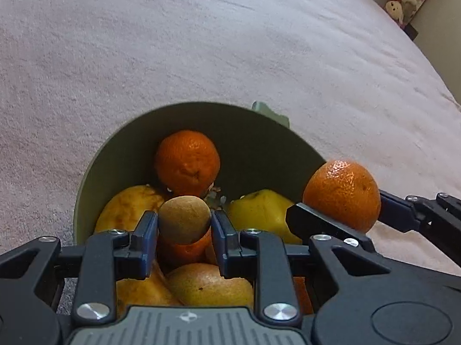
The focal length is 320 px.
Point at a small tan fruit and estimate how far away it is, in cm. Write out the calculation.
Location: (182, 217)
Opposite edges: (184, 195), (184, 244)
Apparent size = 244 - 195 = 49 px
Actual size ≈ 2.4 cm
Distance from the camera = focal length · actual size / apparent size = 320 · 2.4 / 49 = 15.7 cm
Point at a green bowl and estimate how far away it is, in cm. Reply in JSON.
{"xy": [261, 153], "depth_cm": 24.1}
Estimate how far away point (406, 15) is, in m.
1.824
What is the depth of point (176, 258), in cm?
18.0
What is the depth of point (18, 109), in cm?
24.8
